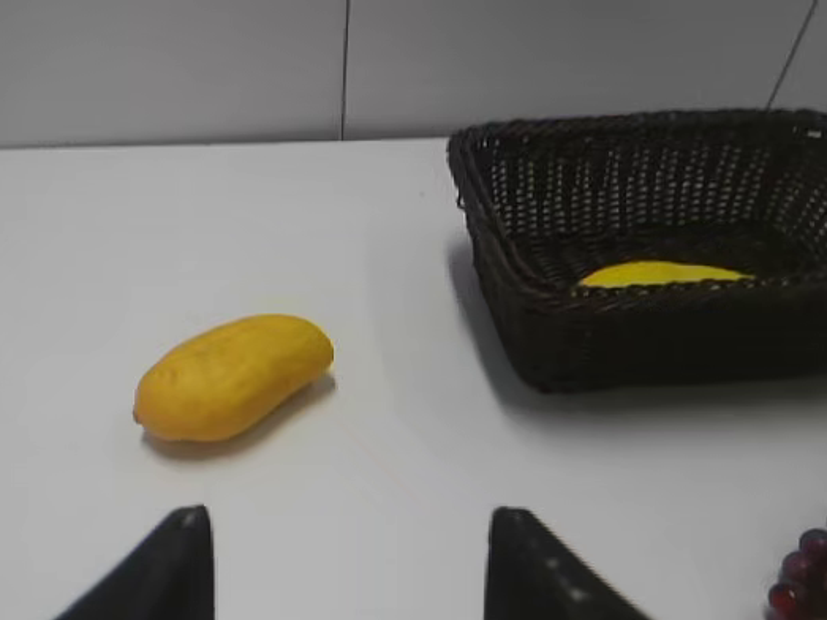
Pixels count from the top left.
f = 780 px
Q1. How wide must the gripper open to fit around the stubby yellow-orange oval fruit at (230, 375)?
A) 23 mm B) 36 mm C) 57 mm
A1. C

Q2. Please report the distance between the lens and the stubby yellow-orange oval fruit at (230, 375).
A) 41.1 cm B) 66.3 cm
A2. A

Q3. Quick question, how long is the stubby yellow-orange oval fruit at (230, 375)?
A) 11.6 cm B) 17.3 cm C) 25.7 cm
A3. A

